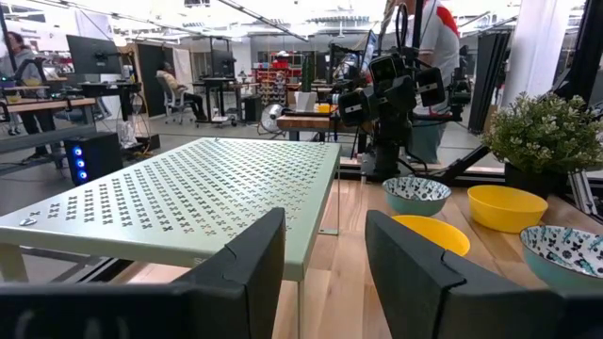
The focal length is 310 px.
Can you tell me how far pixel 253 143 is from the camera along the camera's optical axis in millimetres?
465

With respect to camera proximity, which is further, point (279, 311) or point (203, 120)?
point (203, 120)

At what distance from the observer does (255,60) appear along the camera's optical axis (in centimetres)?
487.2

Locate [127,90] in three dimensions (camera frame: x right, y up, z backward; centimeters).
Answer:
(-197.0, 90.8, -338.4)

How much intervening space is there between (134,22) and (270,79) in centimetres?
224.1

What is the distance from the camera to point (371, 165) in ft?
2.663

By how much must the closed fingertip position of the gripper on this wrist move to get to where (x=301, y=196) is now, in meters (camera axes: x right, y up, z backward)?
(-0.012, -0.002, -0.159)

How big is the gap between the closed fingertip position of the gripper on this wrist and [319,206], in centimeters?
13.9

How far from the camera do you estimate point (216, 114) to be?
478.8 cm

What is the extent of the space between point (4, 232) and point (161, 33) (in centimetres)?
534.0

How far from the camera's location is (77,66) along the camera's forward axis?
3225 millimetres

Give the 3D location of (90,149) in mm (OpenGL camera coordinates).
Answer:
(-1960, 210, -2782)

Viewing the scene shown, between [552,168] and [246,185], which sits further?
[552,168]

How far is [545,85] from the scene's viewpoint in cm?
347.4

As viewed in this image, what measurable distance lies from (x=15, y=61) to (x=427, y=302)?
429.8 cm

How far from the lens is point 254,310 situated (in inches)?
2.48

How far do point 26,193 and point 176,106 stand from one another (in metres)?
2.197

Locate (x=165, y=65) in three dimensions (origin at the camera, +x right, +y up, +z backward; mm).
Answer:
(-1998, 1539, -4372)

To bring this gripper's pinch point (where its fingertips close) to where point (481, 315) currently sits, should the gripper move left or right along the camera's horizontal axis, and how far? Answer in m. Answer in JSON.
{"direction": "right", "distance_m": 0.019}

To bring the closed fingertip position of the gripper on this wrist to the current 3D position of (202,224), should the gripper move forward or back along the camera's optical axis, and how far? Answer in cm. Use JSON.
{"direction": "forward", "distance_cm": 10.9}

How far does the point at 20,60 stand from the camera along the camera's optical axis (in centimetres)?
304.7

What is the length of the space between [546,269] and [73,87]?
4.048 metres

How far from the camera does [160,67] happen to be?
4.306 m

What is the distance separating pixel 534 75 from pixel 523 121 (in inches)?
149.16

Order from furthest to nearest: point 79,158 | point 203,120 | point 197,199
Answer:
point 203,120 → point 79,158 → point 197,199

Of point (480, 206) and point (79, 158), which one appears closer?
point (480, 206)

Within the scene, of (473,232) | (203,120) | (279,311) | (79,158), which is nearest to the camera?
(279,311)
